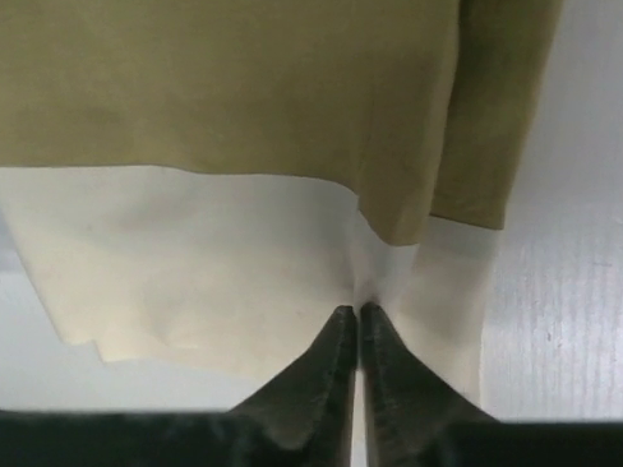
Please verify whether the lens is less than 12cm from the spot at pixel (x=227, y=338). No
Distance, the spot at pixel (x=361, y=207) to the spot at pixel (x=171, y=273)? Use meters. Approx. 0.074m
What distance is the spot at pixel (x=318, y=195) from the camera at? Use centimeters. Approx. 14.3cm
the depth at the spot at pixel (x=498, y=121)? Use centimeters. Approx. 11.1cm
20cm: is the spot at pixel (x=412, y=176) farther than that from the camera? No
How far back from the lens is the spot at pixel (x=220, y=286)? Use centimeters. Approx. 17.4cm
